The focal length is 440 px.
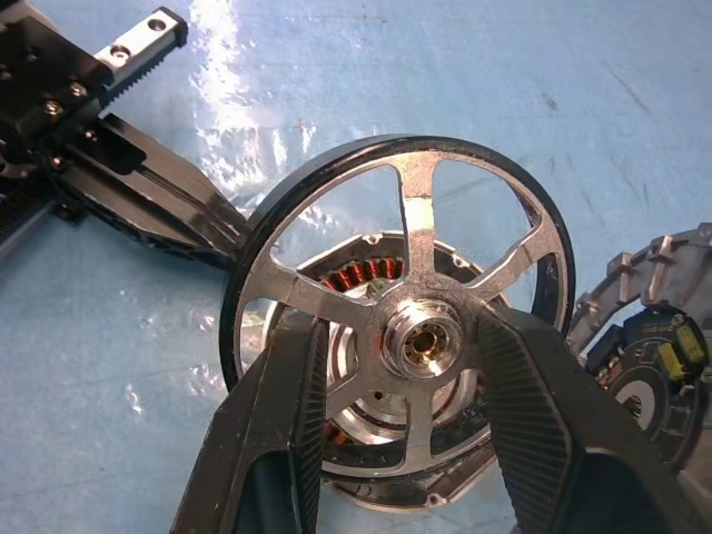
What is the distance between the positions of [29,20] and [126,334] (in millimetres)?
108

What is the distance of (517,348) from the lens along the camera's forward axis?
7.6 centimetres

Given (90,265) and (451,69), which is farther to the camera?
(451,69)

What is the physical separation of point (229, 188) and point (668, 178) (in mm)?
257

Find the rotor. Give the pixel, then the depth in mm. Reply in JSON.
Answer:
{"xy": [406, 323], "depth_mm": 94}

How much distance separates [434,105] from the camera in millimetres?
246

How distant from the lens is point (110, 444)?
15.6cm

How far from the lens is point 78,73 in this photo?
5.24 inches

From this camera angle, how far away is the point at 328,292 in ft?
0.31

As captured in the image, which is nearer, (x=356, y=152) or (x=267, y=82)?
(x=356, y=152)

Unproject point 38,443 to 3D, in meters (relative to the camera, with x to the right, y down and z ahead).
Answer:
(-0.110, 0.061, 0.152)

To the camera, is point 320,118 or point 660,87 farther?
point 660,87

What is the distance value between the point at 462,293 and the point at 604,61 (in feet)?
0.94

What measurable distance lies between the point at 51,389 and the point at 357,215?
14.2 centimetres

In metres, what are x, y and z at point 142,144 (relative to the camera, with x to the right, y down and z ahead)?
(-0.069, -0.041, 0.145)

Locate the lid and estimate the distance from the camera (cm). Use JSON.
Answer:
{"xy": [655, 346], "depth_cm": 11.5}

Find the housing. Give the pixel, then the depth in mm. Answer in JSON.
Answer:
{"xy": [385, 467], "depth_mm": 130}

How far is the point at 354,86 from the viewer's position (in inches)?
9.39

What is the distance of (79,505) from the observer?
14.8 cm

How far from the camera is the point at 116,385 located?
6.41 inches
